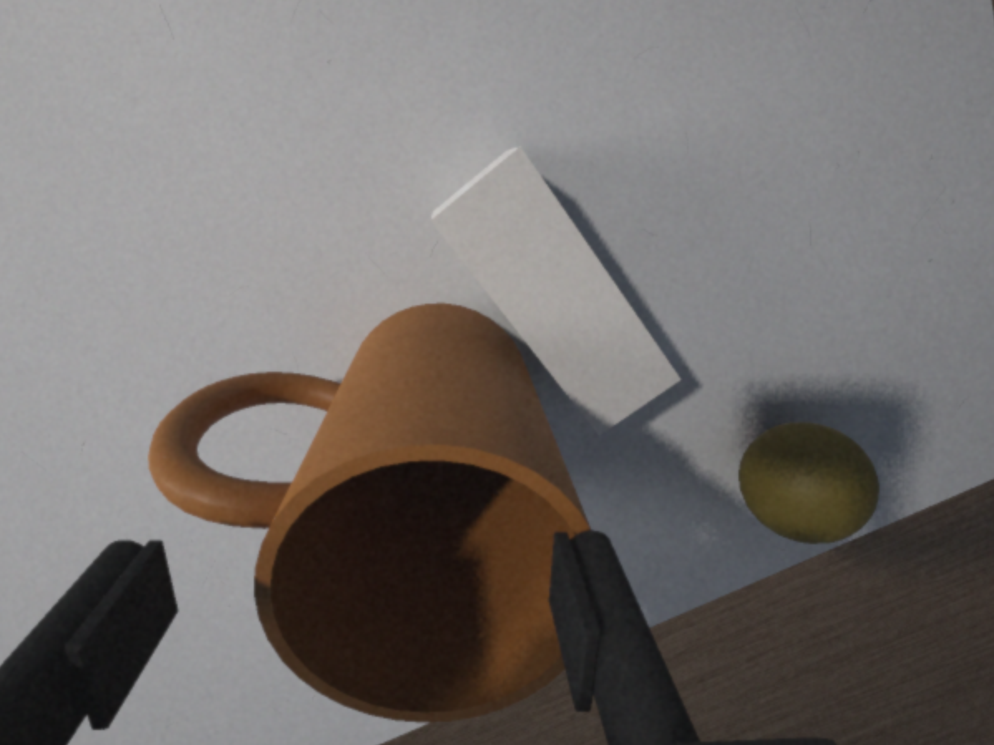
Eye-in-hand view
| the ball left or right of hand | right |
| TCP correction for the spot at pixel (x=432, y=299) (cm; positive means left and down) | (-1.1, -2.6) |
| gripper tip distance to the block (cm) | 9.2 |
| the mug vs the spot at pixel (x=50, y=262) nearest fingers | mug |
